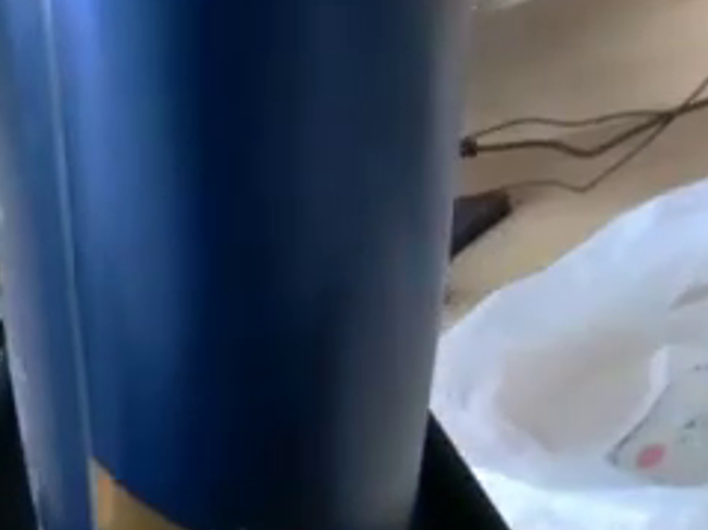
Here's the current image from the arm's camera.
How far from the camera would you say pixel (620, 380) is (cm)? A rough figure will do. 52
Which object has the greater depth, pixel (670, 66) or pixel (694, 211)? pixel (670, 66)
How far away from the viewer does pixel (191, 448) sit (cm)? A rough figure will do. 6
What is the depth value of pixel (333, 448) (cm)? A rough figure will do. 6
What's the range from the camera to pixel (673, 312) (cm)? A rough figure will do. 55
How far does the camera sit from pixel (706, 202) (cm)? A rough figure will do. 57
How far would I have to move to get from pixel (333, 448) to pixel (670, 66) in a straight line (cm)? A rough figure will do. 89
